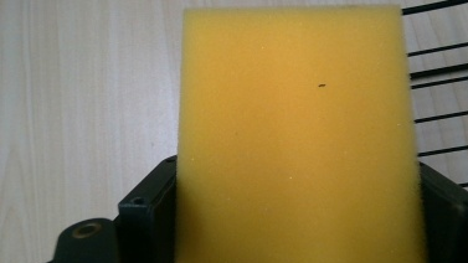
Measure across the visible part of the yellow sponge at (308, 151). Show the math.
Real size ≈ 6.7 cm
Edge pixels: (179, 151), (415, 151)
Size in the image = 415 − 179 = 236 px
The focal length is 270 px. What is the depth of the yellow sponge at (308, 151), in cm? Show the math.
Distance from the camera = focal length × real size ÷ size in the image = 270 × 6.7 ÷ 236 = 7.7 cm
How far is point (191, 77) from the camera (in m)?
0.079
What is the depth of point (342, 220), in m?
0.073
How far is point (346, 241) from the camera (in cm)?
7.2
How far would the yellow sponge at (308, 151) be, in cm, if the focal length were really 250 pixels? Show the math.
Distance from the camera = focal length × real size ÷ size in the image = 250 × 6.7 ÷ 236 = 7.1 cm
